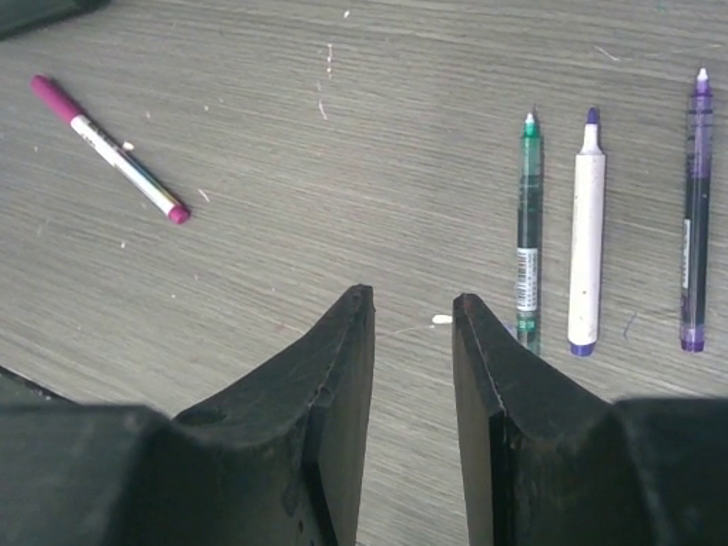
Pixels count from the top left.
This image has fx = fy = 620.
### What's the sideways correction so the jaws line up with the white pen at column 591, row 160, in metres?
0.077 right

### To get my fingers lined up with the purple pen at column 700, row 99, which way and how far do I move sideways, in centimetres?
11.6 right

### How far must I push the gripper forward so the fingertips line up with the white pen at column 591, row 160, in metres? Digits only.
0.115

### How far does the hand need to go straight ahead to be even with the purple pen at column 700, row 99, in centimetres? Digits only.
11.9

